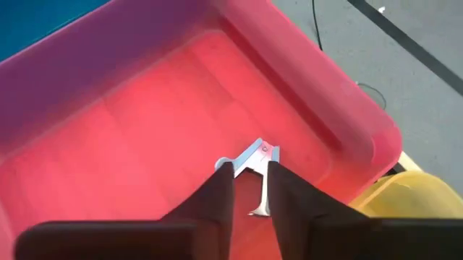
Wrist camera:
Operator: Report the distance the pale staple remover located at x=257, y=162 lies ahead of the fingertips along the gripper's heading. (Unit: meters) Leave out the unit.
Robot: 0.053
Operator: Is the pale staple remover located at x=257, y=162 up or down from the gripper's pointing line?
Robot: down
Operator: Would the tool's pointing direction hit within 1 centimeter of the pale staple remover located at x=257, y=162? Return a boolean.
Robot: false
